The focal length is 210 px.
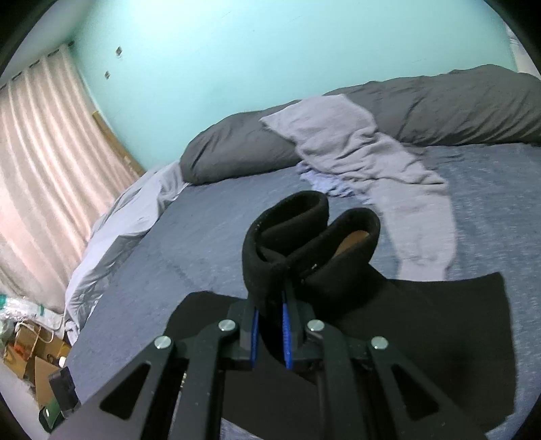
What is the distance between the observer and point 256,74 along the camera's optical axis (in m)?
0.759

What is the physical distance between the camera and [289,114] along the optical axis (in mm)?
582

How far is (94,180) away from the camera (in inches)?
46.38

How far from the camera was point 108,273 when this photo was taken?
0.715m

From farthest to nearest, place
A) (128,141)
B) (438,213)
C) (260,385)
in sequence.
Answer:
(128,141) > (438,213) > (260,385)

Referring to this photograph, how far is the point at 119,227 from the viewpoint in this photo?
854mm

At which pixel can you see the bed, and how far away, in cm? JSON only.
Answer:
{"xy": [231, 237], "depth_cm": 54.3}

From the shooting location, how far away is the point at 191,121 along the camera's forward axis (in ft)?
3.485

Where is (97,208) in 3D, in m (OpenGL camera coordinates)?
(-1.342, 0.184, -1.201)

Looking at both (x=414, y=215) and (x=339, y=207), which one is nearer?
(x=414, y=215)

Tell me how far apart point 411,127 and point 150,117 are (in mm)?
1487

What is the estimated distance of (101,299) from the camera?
62.9cm

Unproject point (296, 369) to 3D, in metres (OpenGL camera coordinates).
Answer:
(0.010, -0.052, -0.066)

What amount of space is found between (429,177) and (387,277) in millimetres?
250

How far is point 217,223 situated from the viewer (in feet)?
2.087

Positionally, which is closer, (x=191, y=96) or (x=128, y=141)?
(x=191, y=96)

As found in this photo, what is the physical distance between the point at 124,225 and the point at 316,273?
1062 millimetres

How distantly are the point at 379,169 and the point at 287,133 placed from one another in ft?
0.983
